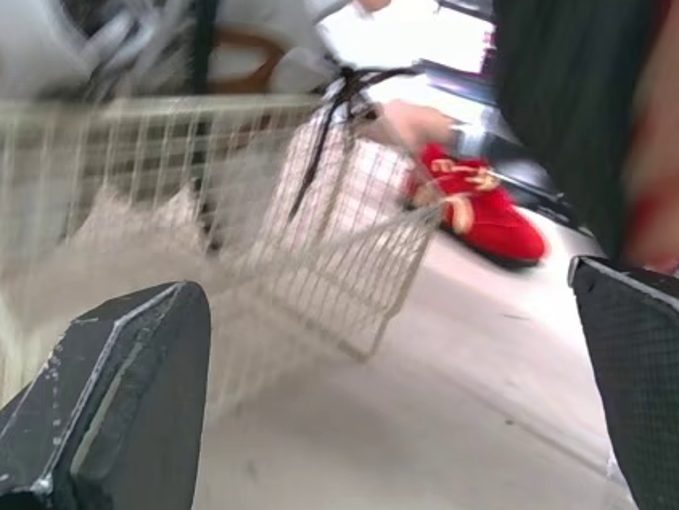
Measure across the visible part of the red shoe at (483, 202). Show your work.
Physical size: about 7.1 cm
Endpoints: (458, 240), (498, 181)
Size in the image = sqrt((498 - 458)^2 + (240 - 181)^2) = 71 px
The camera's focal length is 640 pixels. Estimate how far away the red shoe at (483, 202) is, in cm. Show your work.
Distance from the camera = focal length * physical size / size in the image = 640 * 7.1 / 71 = 64.0 cm
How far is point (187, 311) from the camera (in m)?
0.086
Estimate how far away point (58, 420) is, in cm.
6.1
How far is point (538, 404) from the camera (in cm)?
40.2
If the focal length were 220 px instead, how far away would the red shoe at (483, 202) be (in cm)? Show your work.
Distance from the camera = focal length * physical size / size in the image = 220 * 7.1 / 71 = 22.0 cm
